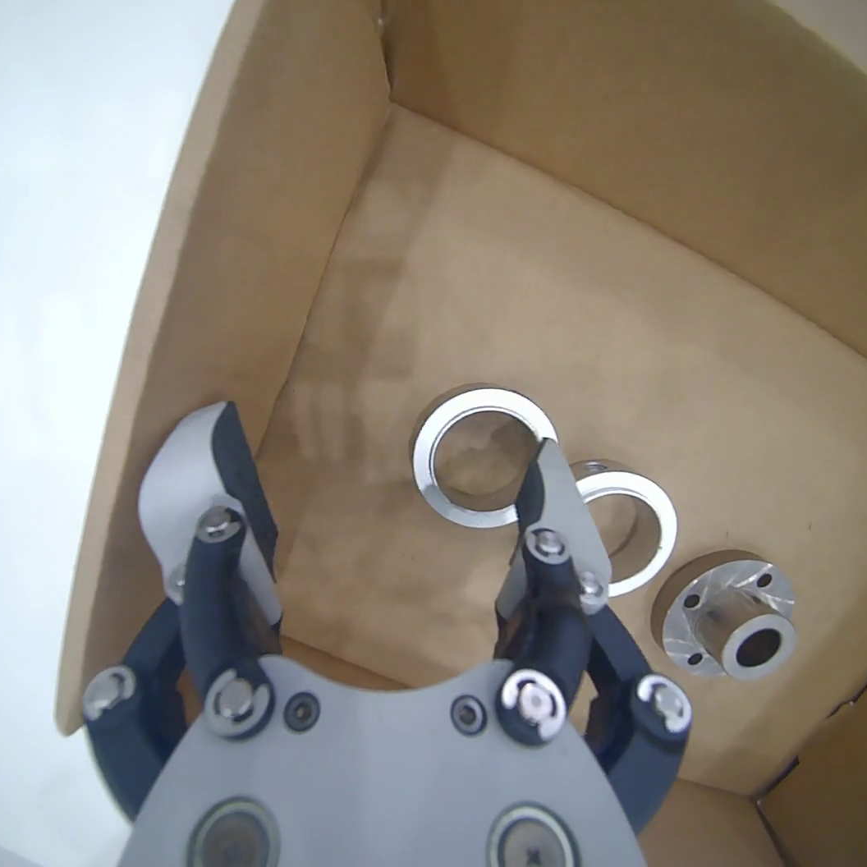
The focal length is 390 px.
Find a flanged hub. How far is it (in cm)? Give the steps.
Pixel: (729, 616)
Endpoints: (720, 552), (727, 675)
Size in pixels = √((727 - 720)² + (675 - 552)²) = 123 px
Actual size ≈ 4.5 cm
Depth = focal length · actual size / size in pixels = 390 · 4.5 / 123 = 14.3 cm
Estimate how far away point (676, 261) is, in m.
0.12
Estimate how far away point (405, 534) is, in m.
0.15
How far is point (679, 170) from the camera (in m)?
0.10
